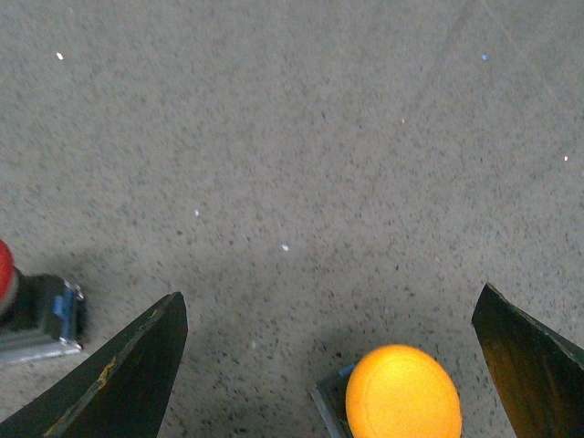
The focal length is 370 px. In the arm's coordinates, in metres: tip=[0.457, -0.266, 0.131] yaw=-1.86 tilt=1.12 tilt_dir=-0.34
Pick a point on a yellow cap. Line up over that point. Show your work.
Yellow cap: pixel (402, 396)
Going straight down, the gripper lands at: (282, 375)
Offset right in the image: about 0.027 m
Offset up in the image: about -0.021 m
Image right, in the arm's axes = (cos(yaw), sin(yaw)) = (cos(-1.86), sin(-1.86)) = (-0.285, -0.958)
Image up, in the arm's axes = (-sin(yaw), cos(yaw)) = (0.958, -0.285)
Move = offset right * image right + offset up * image up = 0.027 * (-0.285, -0.958) + (-0.021) * (0.958, -0.285) = (-0.028, -0.020) m
Target = tip + move = (0.457, -0.266) + (-0.028, -0.020) = (0.429, -0.286) m
Distance to move = sqrt((-0.028)^2 + (-0.020)^2) = 0.034 m
Already lined up (within 0.02 m)? 0.034 >= 0.02, so no
